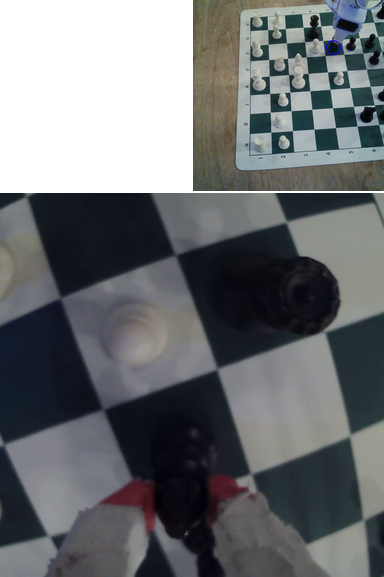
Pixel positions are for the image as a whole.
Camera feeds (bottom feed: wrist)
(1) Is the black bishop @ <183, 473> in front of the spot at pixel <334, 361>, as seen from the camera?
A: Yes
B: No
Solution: A
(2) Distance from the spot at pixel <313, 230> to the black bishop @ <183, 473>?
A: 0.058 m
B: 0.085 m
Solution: B
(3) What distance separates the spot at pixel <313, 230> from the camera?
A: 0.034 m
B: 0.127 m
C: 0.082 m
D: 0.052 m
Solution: B
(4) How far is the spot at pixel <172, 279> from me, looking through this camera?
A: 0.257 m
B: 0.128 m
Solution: B
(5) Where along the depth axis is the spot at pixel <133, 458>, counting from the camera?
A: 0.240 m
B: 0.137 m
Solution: B
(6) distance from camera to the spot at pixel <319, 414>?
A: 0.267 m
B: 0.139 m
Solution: B
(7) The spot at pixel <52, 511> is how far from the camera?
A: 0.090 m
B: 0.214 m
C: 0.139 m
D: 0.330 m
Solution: C
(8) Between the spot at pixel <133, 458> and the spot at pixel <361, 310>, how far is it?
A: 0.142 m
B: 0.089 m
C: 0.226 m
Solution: B
